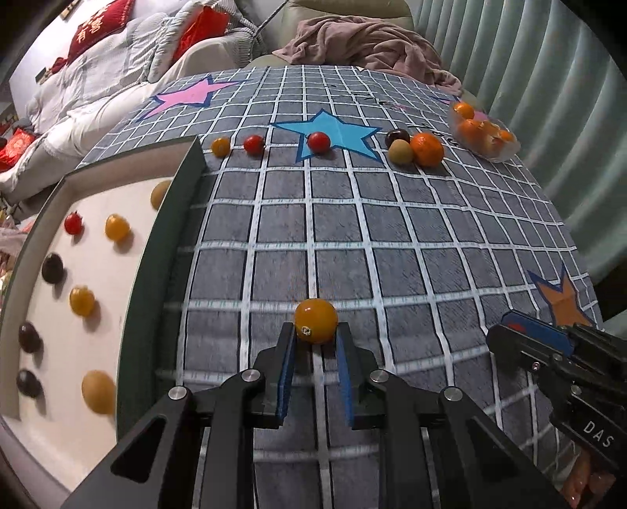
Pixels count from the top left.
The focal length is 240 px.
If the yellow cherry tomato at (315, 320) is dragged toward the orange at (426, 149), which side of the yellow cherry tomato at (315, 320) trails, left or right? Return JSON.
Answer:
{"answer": "left"}
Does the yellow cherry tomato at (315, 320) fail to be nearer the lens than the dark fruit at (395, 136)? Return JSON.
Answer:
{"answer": "no"}
